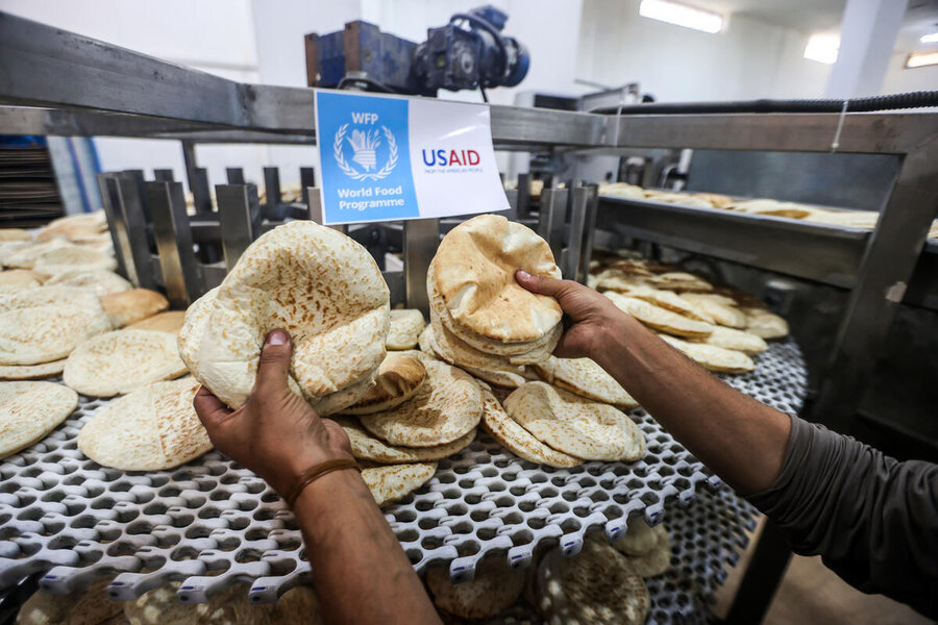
**What is the longest dimension of the white paper sign near (403, 158)? Answer in a sentence.**
It measures roughly 11.0 inches.

